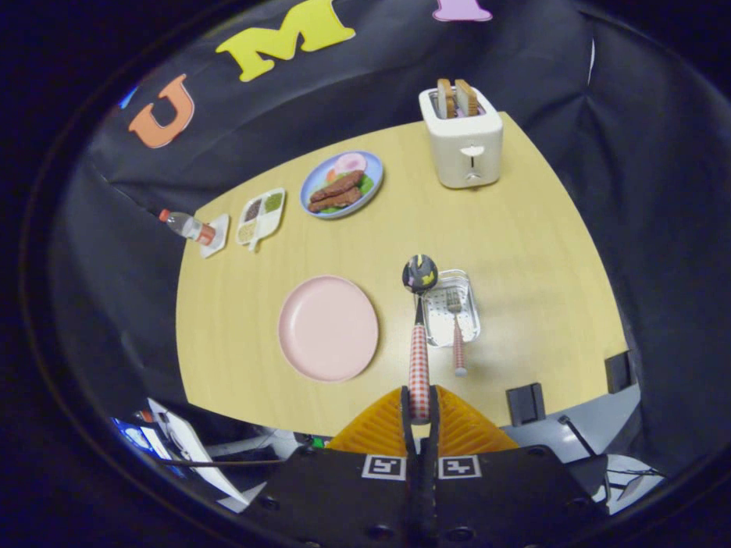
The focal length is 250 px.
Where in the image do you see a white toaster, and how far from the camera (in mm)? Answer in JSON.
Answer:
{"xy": [463, 140], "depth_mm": 314}

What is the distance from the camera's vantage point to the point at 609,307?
25.9cm

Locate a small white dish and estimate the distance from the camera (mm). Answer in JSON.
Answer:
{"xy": [220, 236], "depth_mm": 655}

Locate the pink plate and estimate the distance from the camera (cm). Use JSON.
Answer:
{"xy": [328, 329], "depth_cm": 44.1}

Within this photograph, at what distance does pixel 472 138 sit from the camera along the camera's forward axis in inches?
12.08

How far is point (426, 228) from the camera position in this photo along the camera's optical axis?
1.457 feet

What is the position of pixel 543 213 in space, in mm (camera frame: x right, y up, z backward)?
(322, 135, -367)

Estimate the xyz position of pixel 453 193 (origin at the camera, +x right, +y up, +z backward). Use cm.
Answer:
(16.6, 18.6, -45.3)

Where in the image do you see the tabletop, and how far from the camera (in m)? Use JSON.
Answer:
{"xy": [535, 249], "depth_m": 0.351}

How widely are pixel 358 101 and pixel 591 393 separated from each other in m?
0.964

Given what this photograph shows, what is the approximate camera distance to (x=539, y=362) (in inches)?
11.21

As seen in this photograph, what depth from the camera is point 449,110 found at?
0.322m

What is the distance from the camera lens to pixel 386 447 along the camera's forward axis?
7.3 cm

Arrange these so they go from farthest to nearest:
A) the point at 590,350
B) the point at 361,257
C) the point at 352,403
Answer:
the point at 361,257 > the point at 352,403 > the point at 590,350

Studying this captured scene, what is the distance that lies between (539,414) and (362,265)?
41.4 centimetres

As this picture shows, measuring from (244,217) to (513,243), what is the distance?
665mm

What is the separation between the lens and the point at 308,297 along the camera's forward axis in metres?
0.478

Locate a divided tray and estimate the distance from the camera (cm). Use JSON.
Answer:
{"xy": [262, 215], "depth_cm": 60.0}

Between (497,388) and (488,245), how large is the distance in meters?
0.271

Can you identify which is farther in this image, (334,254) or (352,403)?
(334,254)

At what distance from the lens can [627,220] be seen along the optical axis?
1.359 feet

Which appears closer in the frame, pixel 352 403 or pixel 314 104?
pixel 352 403

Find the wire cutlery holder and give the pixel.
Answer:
[436,323]
